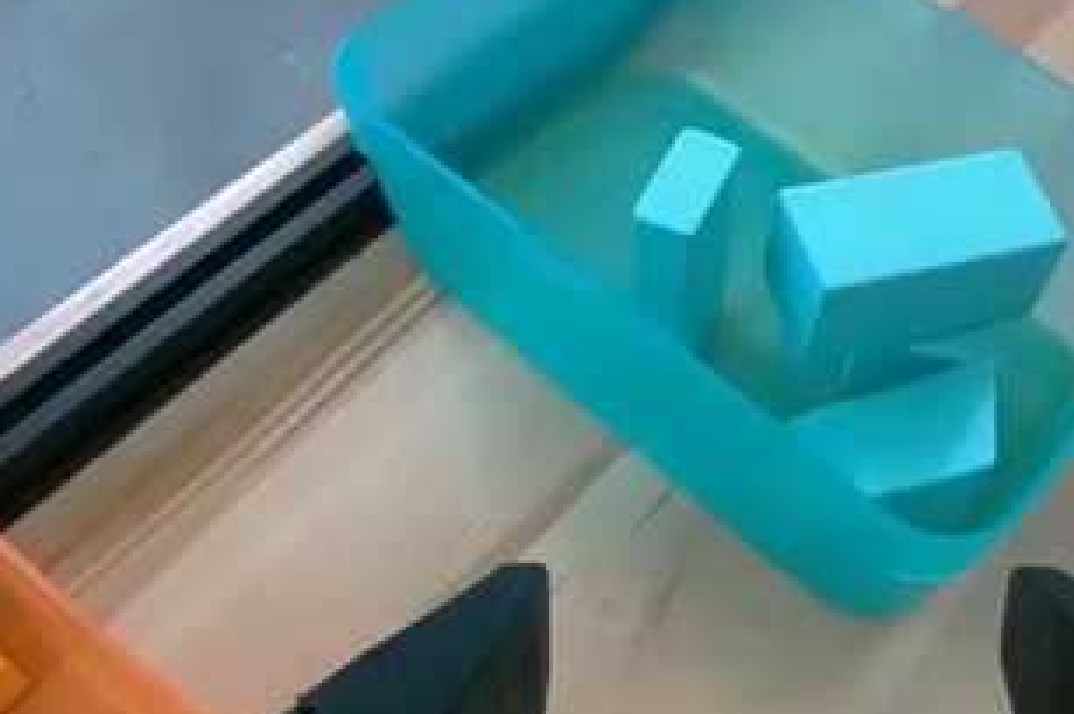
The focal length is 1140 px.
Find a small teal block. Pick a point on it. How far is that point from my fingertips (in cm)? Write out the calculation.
Where the fingertips would meet: at (798, 625), depth ≈ 11.0 cm
Small teal block: at (914, 246), depth ≈ 25.0 cm
Ahead = object depth - fingertip depth = 25.0 - 11.0 = 14.0 cm
Right of the fingertips ≈ 3.9 cm
Down from the fingertips ≈ -5.9 cm
Straight-line distance = sqrt(ahead^2 + right^2 + down^2) = sqrt(14.0^2 + 3.9^2 + (-5.9)^2) = 15.7 cm
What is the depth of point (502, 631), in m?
0.09
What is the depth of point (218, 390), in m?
0.29
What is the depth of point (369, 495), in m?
0.28
